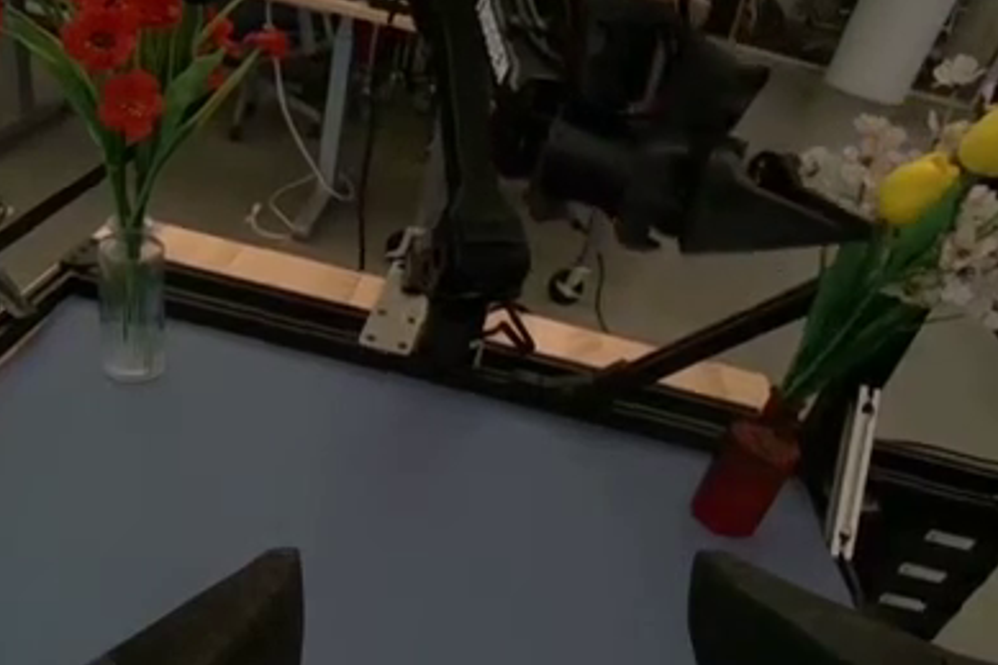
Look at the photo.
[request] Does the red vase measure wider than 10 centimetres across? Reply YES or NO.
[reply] NO.
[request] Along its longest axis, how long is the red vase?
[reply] Approx. 11.9 centimetres.
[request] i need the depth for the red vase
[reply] Approx. 66.2 centimetres.
